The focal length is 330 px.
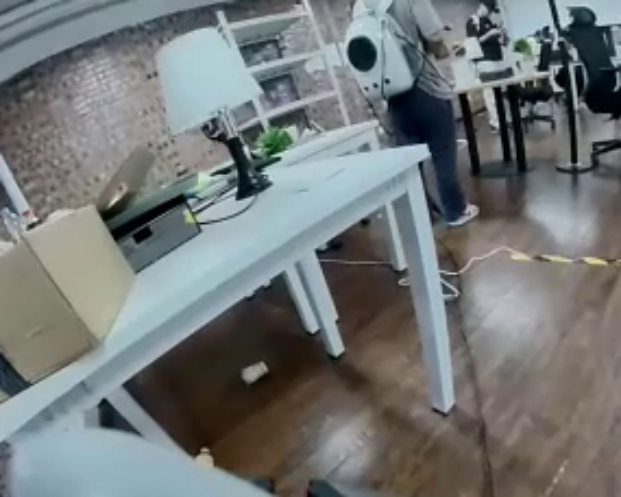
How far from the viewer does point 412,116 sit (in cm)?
175.8

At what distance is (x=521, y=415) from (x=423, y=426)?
293mm

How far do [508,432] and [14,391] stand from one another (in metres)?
1.08

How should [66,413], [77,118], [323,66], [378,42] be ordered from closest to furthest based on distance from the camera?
[66,413]
[378,42]
[77,118]
[323,66]

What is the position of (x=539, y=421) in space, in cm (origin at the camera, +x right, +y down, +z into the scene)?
(65.5, 45.6, 73.7)

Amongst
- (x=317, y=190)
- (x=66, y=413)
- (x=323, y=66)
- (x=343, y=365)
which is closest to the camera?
(x=66, y=413)

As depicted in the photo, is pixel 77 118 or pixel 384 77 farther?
pixel 77 118

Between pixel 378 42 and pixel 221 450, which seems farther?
pixel 378 42

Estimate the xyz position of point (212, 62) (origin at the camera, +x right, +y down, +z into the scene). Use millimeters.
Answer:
(-189, -378, 624)

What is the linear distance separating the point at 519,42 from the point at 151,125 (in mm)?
3150

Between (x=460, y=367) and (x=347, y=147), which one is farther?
(x=347, y=147)

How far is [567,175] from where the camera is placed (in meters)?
2.19

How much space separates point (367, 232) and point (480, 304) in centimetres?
117.6

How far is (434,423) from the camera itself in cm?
86.1

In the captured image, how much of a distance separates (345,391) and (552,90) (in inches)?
181.84

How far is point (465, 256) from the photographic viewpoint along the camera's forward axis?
5.437ft

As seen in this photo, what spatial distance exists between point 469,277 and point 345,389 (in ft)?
2.67

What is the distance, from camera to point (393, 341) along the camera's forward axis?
4.139ft

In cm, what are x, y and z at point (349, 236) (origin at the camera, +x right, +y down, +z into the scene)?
(28.4, -9.1, 241.4)

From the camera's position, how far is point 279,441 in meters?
0.98

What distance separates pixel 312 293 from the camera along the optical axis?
116.8cm

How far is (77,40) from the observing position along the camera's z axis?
241.6 cm

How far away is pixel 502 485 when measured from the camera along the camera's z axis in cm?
62.2
